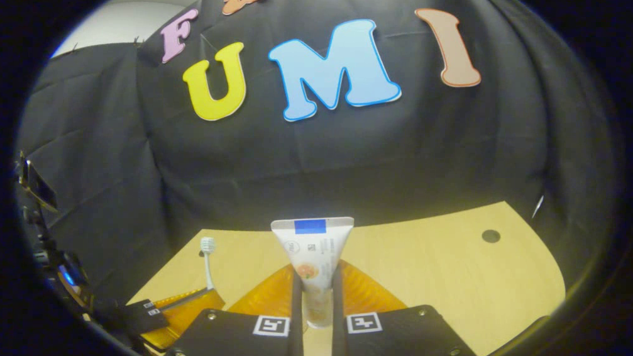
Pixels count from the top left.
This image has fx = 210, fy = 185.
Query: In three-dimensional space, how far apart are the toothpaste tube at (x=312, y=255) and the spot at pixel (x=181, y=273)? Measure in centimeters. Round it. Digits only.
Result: 59
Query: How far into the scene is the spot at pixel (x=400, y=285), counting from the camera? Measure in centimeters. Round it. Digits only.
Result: 33
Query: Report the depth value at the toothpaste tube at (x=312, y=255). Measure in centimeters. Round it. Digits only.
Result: 12
